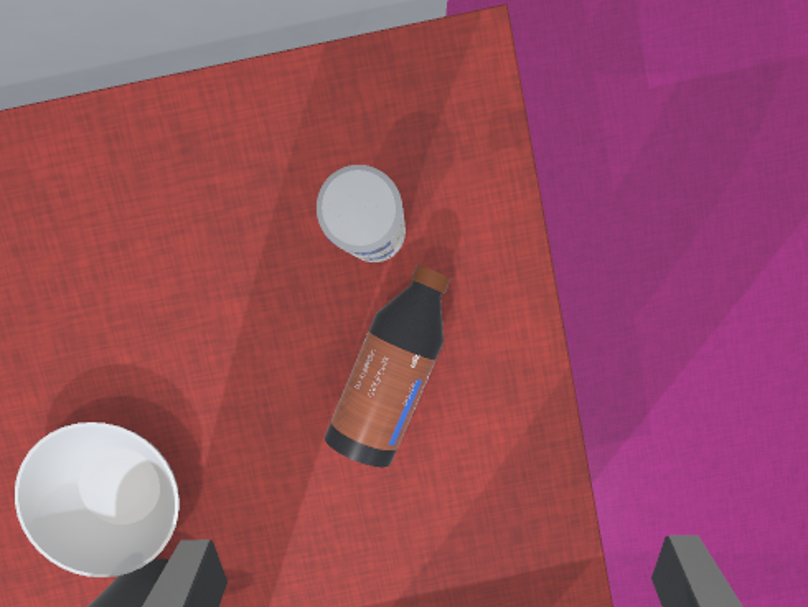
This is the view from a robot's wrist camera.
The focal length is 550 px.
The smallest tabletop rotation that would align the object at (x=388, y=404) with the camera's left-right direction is 67°.
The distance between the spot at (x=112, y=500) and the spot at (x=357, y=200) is 35.9 cm.
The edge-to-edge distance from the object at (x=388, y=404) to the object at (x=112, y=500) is 12.7 cm.
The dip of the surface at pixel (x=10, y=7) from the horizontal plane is 90°.
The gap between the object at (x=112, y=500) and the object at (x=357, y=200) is 22.5 cm.
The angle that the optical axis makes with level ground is 88°.
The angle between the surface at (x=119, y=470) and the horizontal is 0°.
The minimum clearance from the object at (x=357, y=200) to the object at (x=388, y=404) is 2.0 cm.
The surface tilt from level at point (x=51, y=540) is 62°.
